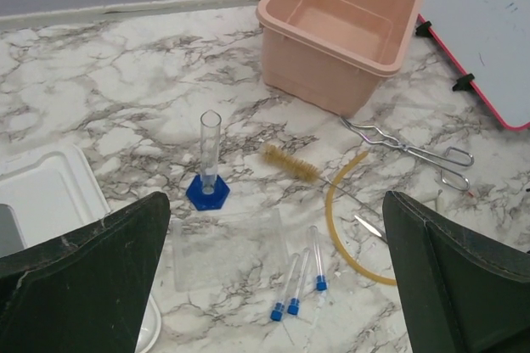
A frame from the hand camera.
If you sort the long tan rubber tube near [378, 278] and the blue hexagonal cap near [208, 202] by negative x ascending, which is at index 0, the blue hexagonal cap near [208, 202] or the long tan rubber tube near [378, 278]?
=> the long tan rubber tube
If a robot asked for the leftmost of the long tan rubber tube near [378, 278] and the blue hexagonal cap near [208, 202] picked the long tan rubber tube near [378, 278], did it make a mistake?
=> yes
